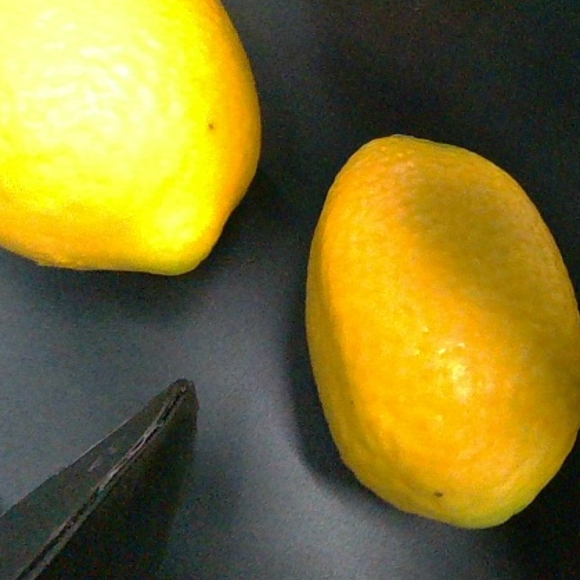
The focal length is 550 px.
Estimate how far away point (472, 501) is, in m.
0.089
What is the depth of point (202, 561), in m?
0.114
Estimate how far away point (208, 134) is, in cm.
9.9
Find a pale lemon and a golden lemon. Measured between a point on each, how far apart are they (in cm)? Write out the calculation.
Pale lemon: pixel (83, 93), depth ≈ 8.7 cm
Golden lemon: pixel (449, 334), depth ≈ 8.9 cm
Offset in the image plane ≈ 7.0 cm
Depth offset = 8.9 - 8.7 = 0.2 cm
Distance = √(offset in the image plane² + depth offset²) = √(7.0² + 0.2²) = 7.0 cm
